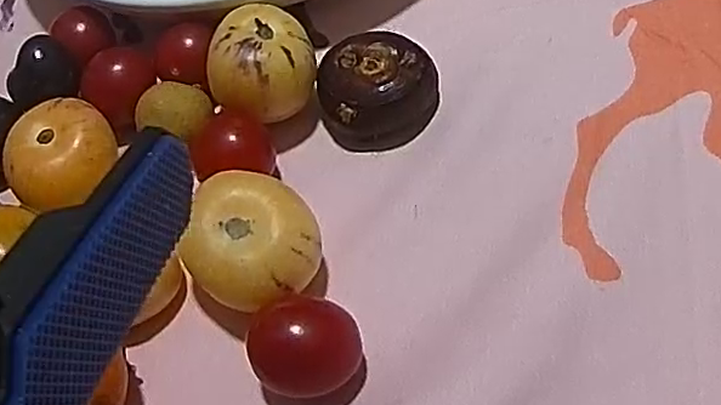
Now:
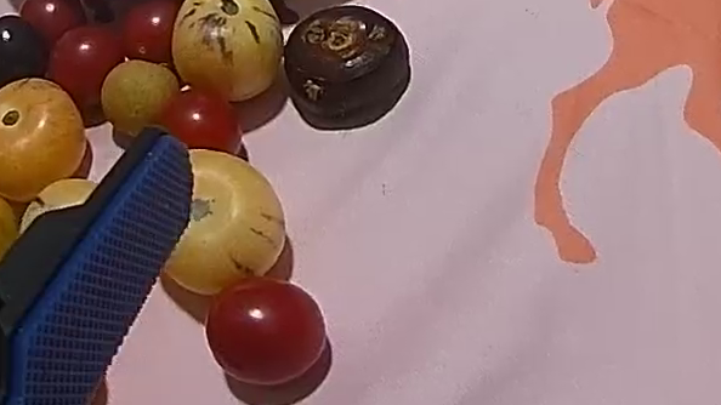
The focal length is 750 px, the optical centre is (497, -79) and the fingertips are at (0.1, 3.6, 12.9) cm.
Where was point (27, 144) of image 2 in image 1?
[62, 163]
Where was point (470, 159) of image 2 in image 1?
[499, 181]
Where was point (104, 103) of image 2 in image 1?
[138, 123]
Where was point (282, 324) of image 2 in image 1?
[320, 339]
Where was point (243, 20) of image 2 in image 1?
[278, 44]
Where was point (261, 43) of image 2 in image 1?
[296, 67]
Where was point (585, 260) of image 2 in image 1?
[610, 278]
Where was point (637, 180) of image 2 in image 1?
[659, 202]
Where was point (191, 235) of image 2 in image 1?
[227, 251]
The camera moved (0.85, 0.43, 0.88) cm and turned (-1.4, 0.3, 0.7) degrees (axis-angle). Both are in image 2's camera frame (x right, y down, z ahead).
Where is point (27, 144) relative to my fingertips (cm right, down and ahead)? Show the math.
In image 1: (62, 163)
Lens distortion: too large to triangulate
Estimated depth: about 20.0 cm
Right of the camera: about -15.2 cm
Down from the camera: about 7.3 cm
From the fingertips = (right, down, depth) - fingertips = (-15.2, 7.3, 20.0) - (0.1, 3.6, 12.9) = (-15.3, 3.7, 7.1) cm
Between the fingers? no
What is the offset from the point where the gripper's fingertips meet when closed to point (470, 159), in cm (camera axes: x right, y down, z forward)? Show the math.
In image 1: (499, 181)
Lens distortion: small
With the camera's turn undone = (499, 181) rotated by (1.4, -0.3, -0.7) degrees = (498, 161)
Shift in x = 498 - 470 = 28 px
Pixels from centre = 498 - 497 = 1 px
Depth = (focal length * move right - pixels from centre * move ahead) / shift = (750 * 0.85 - 1 * 0.88) / 28 = (637.5 - 0.88) / 28 = 636.62 / 28 = 22.7 cm
Right of the camera: about -0.9 cm
Down from the camera: about 7.5 cm
From the fingertips = (right, down, depth) - fingertips = (-0.9, 7.5, 22.7) - (0.1, 3.6, 12.9) = (-1.0, 3.9, 9.8) cm
Between the fingers? no
